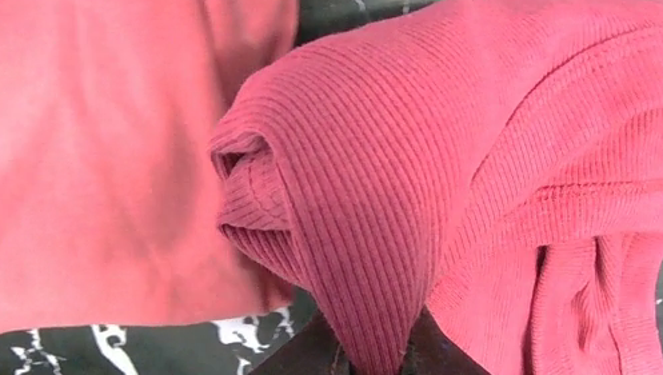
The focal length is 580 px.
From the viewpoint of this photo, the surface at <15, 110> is 191 mm away.
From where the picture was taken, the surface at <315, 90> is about 106 mm away.
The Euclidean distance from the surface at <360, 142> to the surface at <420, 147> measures 12 mm.
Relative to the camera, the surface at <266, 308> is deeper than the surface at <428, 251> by 120 mm.
